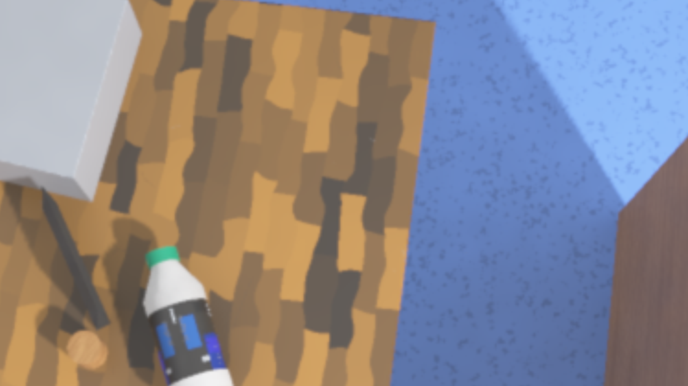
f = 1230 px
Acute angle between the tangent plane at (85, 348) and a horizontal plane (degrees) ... 0
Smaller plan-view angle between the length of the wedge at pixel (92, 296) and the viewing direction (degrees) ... 28
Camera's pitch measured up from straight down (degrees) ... 15
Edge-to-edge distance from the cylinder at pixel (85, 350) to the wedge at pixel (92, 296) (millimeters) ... 6
